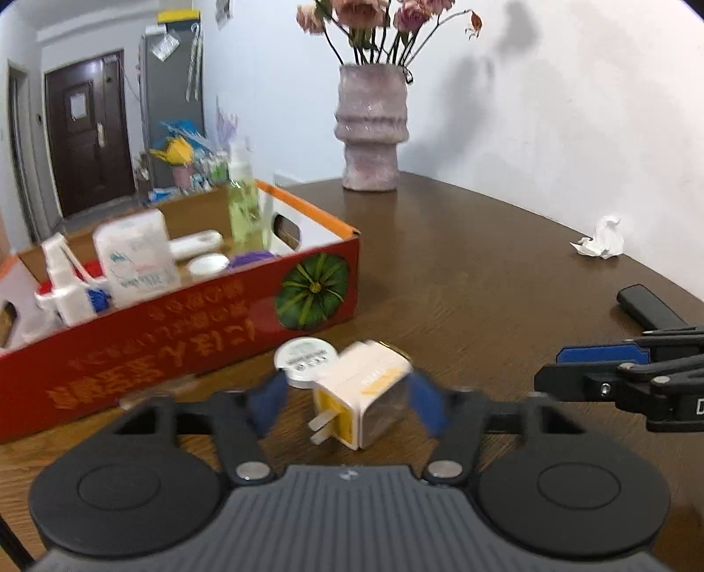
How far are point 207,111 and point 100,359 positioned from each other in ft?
8.996

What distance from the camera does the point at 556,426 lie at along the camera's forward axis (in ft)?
0.231

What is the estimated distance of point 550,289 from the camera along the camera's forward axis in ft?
0.977

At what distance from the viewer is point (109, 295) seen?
0.255 metres

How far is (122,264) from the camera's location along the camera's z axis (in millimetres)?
215

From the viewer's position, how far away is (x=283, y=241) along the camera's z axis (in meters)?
0.325

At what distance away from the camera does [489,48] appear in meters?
0.457

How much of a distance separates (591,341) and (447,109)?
0.575 meters

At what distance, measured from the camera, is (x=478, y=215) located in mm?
485

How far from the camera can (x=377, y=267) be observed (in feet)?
1.075

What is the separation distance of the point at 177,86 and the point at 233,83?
39.07 inches

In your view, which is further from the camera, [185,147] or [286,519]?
[185,147]

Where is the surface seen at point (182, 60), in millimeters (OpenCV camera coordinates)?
(-1400, -1952, 1956)

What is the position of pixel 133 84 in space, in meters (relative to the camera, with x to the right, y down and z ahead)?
(-2.754, -2.655, 2.832)

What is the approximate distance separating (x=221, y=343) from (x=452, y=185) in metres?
0.604

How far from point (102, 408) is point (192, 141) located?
234.8cm

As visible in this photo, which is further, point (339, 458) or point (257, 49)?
point (257, 49)

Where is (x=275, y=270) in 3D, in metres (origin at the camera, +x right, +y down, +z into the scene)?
(-0.045, -0.014, 0.191)

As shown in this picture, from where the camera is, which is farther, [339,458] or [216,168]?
[216,168]

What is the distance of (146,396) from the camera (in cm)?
17.7

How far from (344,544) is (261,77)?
173.0cm

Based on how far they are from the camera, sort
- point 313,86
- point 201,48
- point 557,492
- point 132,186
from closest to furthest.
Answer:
point 557,492 < point 313,86 < point 201,48 < point 132,186

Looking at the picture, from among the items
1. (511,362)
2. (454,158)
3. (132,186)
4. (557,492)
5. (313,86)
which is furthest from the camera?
(132,186)
